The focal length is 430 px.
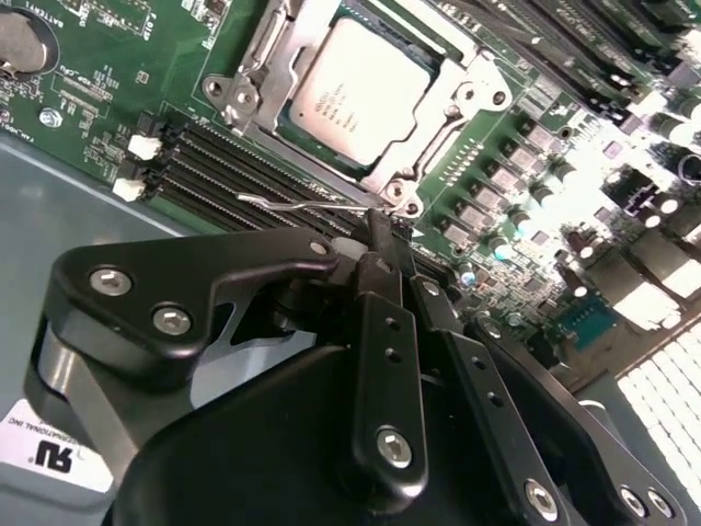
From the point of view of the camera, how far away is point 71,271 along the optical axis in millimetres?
71

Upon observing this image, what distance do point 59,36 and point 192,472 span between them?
0.570ft

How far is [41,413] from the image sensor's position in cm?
7.9

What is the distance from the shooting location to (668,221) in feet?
0.618

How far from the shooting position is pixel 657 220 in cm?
18.0

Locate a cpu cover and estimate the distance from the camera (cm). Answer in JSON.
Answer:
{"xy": [439, 125], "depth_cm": 16.7}

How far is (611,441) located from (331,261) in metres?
0.074

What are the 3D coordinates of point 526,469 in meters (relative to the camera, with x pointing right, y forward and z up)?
(0.028, 0.068, -0.033)

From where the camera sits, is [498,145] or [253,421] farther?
[498,145]

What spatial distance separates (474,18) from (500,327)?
107mm

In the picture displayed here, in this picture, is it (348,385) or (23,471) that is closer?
(348,385)

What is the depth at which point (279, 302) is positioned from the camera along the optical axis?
10.7 cm

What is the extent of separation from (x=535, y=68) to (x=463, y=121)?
0.031 meters

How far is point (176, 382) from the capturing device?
0.234ft

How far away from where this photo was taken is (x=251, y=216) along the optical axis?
0.193m

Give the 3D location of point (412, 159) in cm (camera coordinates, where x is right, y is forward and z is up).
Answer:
(2.5, 17.4, 4.1)

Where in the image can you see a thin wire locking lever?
[300,204]

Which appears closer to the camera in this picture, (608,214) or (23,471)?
(23,471)

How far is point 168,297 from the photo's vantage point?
75 millimetres
